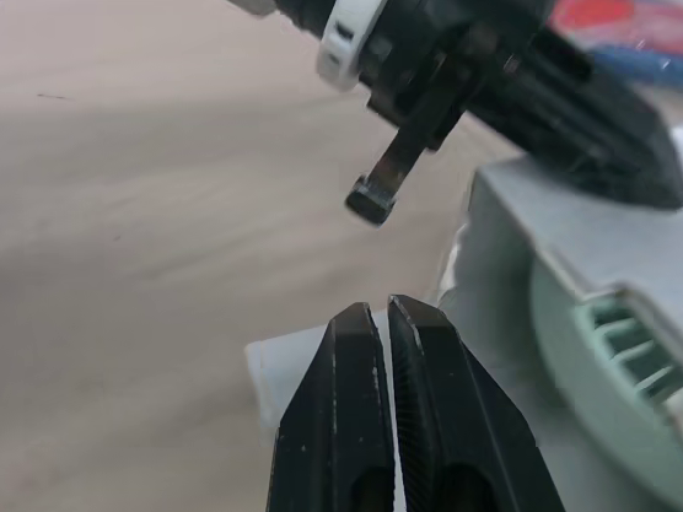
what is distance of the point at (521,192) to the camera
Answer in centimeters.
Looks like 16cm.

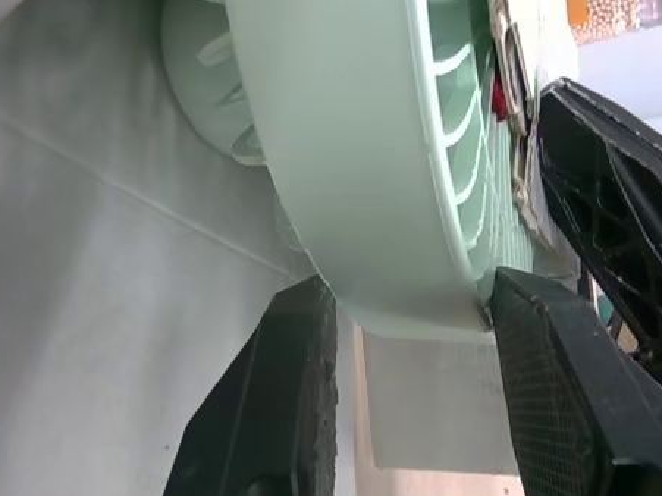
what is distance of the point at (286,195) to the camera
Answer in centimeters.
Looks like 8cm.

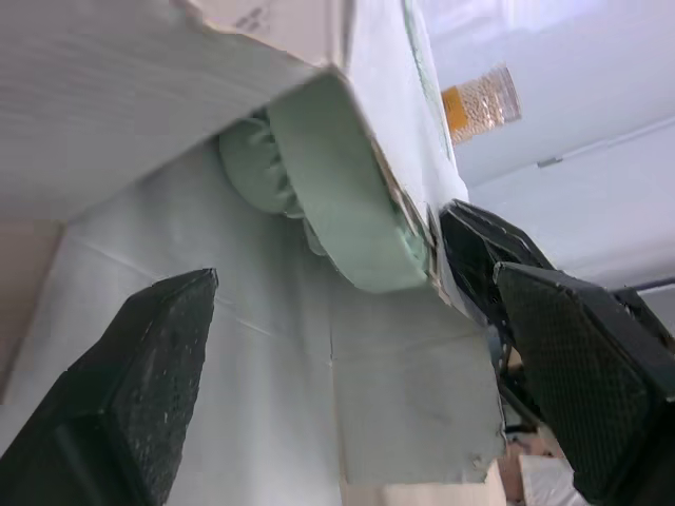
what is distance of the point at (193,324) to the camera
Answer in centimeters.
Looks like 8cm.

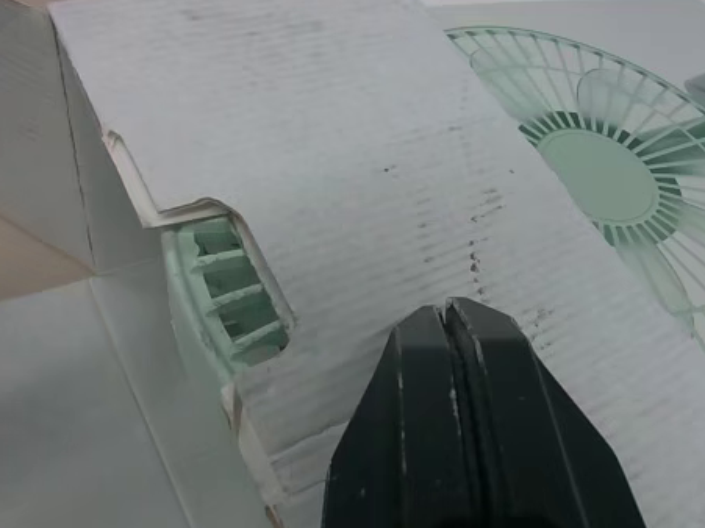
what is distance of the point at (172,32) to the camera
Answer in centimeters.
Looks like 13cm.

